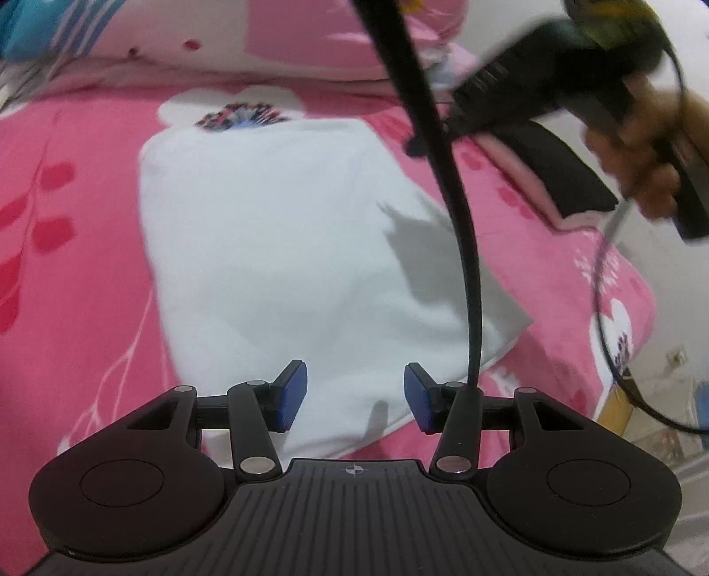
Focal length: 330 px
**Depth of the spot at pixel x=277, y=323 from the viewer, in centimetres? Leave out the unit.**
19.9

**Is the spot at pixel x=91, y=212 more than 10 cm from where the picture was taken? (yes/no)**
Yes

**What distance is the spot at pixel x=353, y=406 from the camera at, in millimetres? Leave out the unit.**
197

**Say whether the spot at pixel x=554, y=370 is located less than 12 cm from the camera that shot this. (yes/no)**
No

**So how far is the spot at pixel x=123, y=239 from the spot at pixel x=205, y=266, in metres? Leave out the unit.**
0.095

